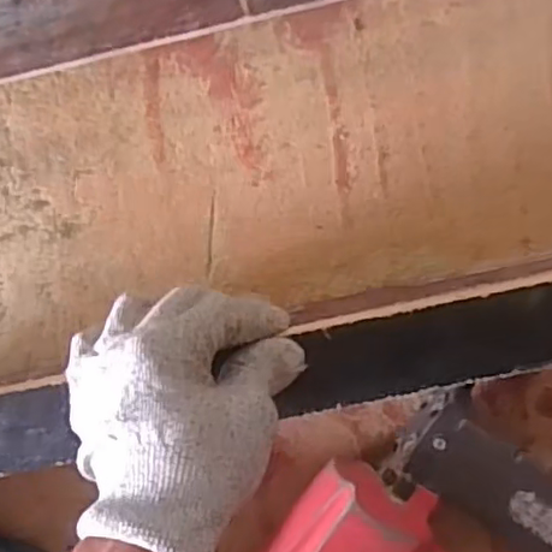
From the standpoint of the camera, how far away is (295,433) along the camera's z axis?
0.46 m

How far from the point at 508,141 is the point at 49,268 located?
28.3 centimetres

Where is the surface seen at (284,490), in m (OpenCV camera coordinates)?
(0.005, 0.134, 0.459)

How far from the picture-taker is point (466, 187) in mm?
440

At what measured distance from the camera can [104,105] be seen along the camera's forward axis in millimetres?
434

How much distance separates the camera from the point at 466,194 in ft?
1.44

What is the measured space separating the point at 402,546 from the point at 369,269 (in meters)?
0.16

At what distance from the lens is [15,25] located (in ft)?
1.36

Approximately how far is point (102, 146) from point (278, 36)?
0.12 meters

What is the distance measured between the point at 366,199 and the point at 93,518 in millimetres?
234

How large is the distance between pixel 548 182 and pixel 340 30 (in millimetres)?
149

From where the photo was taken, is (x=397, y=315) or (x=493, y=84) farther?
(x=493, y=84)

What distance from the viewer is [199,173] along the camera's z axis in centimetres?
43.8

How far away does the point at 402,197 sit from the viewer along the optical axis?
17.32 inches

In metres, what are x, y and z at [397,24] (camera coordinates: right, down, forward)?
(0.068, -0.143, 0.427)

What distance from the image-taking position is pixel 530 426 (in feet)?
1.51

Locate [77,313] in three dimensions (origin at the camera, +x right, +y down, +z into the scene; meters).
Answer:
(-0.123, 0.023, 0.452)

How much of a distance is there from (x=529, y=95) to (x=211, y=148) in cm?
18.5

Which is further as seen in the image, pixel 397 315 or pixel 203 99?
pixel 203 99

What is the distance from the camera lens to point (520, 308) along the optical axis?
385 mm

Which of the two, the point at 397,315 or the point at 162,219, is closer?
the point at 397,315
